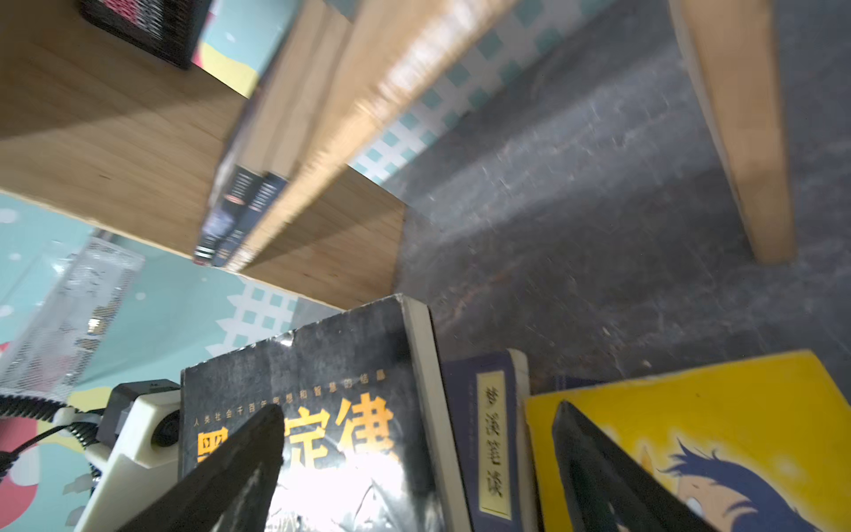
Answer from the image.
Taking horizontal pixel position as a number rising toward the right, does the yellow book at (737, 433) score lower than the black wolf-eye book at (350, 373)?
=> no
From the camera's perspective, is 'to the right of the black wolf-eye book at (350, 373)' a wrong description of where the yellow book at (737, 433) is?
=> no
